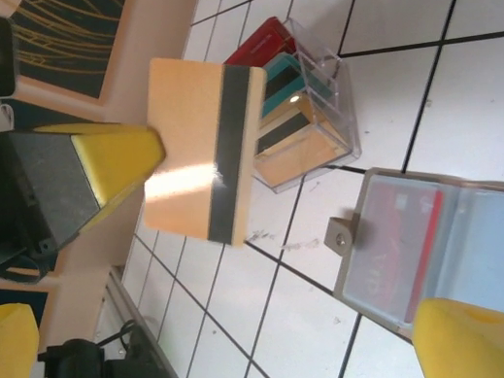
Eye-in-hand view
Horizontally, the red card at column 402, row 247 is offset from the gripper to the right.
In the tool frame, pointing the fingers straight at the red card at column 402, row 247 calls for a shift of 12.1 centimetres right and 8.0 centimetres down.
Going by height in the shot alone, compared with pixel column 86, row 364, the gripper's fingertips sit higher.
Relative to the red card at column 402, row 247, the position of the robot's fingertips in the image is lower.
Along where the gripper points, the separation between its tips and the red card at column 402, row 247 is 13.8 centimetres.
